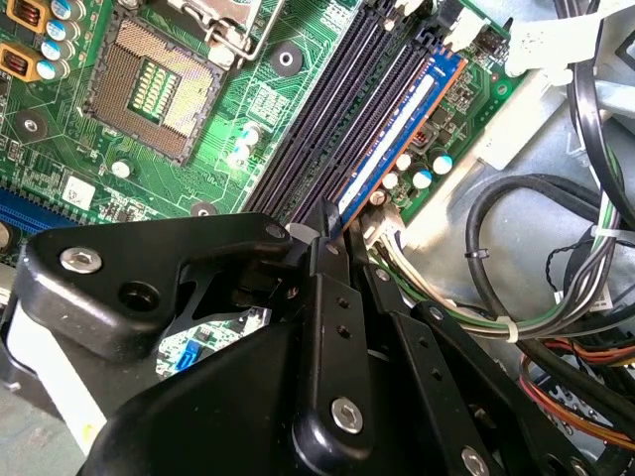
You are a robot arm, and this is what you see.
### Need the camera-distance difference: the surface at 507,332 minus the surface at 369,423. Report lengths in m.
0.075

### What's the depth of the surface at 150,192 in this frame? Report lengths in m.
0.171

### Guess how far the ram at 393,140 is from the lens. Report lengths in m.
0.144

